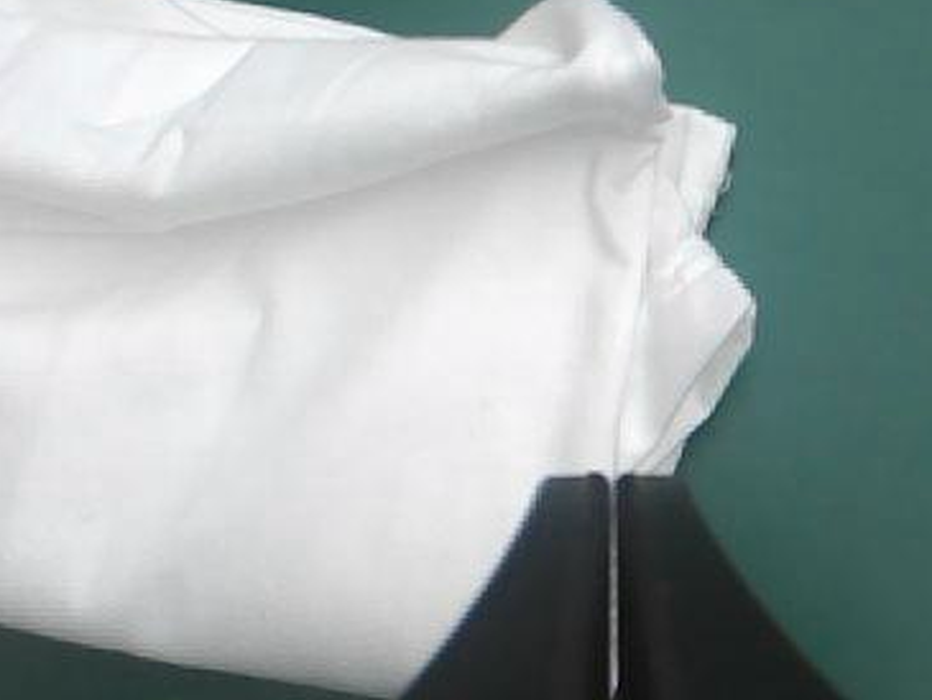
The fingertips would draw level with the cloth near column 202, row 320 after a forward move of 15.8 centimetres.
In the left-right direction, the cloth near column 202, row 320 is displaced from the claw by 8.9 centimetres left.
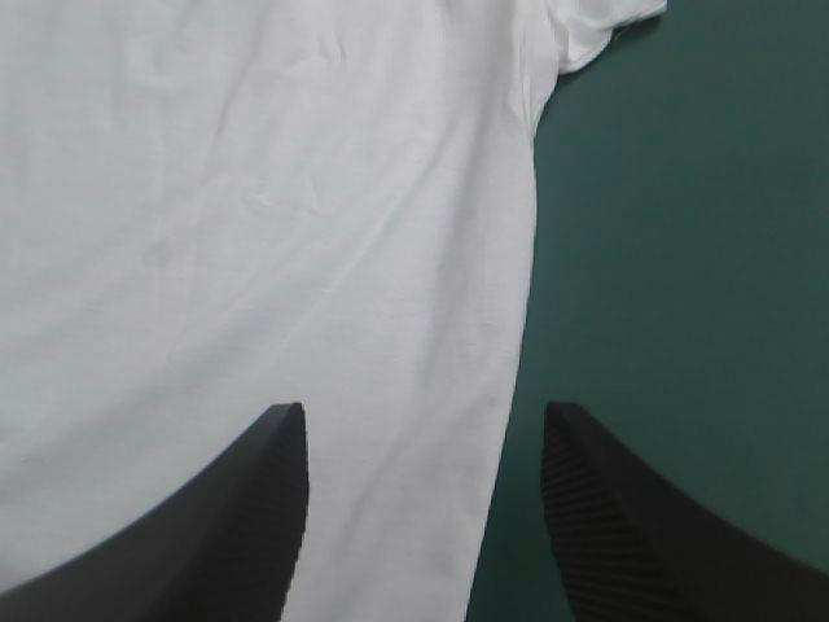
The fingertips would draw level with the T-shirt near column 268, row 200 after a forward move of 15.4 centimetres.
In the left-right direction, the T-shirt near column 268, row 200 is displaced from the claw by 6.1 centimetres left.
